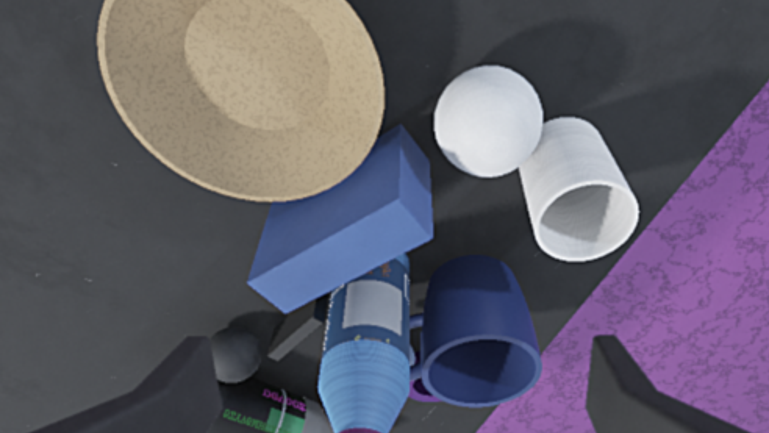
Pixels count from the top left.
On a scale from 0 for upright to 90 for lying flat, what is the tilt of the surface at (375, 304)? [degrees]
About 0 degrees.
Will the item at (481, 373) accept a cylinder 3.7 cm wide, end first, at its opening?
Yes.
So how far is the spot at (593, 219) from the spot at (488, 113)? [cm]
About 10.3 cm.
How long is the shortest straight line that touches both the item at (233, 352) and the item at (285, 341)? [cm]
About 0.8 cm.
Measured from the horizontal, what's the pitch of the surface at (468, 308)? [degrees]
About 89 degrees.
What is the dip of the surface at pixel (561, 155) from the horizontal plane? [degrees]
About 89 degrees.
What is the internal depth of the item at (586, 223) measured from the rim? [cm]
About 6.4 cm.
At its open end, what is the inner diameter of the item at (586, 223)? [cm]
About 5.0 cm.
